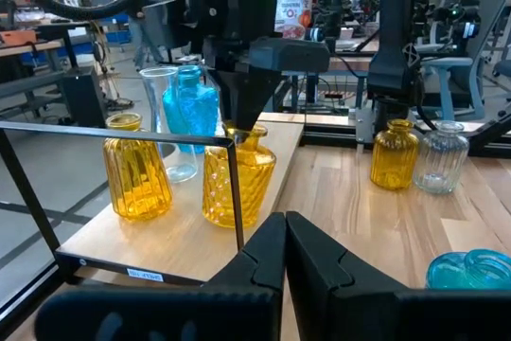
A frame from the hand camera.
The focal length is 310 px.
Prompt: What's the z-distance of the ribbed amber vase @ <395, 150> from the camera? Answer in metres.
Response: 0.441 m.

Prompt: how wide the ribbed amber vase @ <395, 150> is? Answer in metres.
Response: 0.059 m.

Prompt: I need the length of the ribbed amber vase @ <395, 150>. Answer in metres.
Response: 0.104 m.

